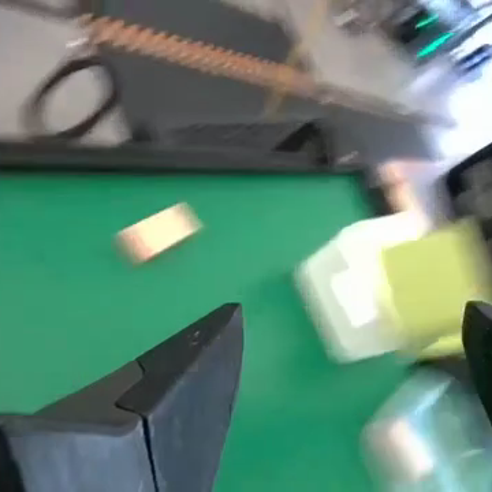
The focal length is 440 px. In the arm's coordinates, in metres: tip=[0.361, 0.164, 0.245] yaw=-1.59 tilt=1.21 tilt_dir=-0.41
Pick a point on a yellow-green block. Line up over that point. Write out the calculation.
Yellow-green block: pixel (439, 274)
Spot straight below the gripper: (16, 486)
Gap right in the picture ≈ 0.036 m
Gap up in the picture ≈ 0.032 m
Picture right, in the arm's axes = (cos(yaw), sin(yaw)) = (cos(-1.59), sin(-1.59)) = (-0.019, -1.000)
Picture up, in the arm's axes = (-sin(yaw), cos(yaw)) = (1.000, -0.019)
Move = gap right × picture right + gap up × picture up = 0.036 × (-0.019, -1.000) + 0.032 × (1.000, -0.019) = (0.031, -0.037) m
Goal = tip + move = (0.361, 0.164) + (0.031, -0.037) = (0.392, 0.127) m
Length of the move = √(0.031² + (-0.037)²) = 0.048 m
Lined up to begin with (within 0.02 m)? 0.048 ≥ 0.02, so no
